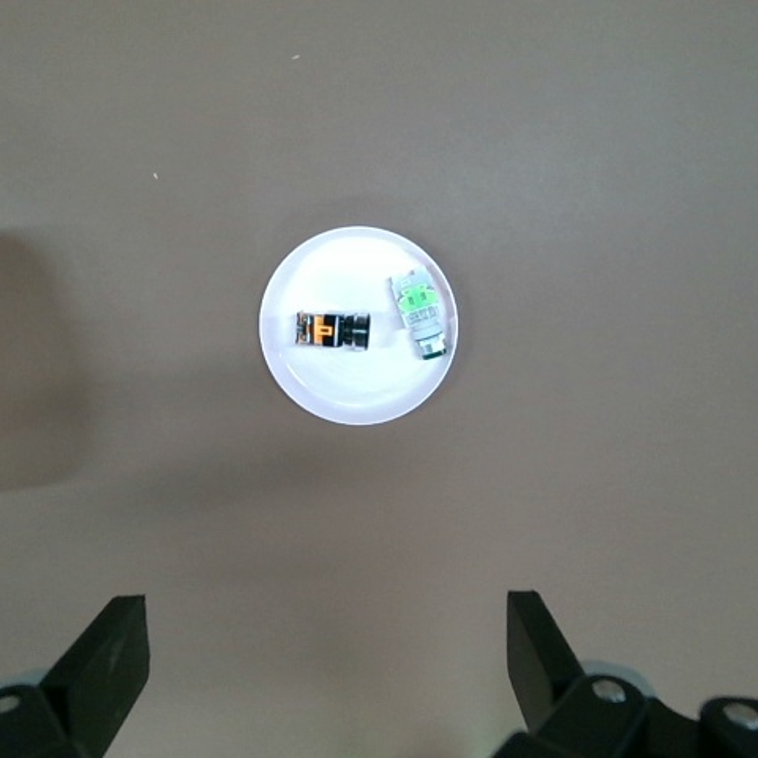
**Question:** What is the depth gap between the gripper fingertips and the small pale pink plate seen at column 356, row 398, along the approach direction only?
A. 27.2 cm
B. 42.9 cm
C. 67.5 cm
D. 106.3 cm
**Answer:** B.

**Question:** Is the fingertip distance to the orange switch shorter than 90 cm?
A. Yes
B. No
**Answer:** A.

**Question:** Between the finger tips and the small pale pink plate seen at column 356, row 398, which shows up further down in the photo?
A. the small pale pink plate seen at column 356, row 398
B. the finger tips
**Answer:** B.

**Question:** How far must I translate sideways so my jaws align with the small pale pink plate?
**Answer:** 0.4 cm to the right

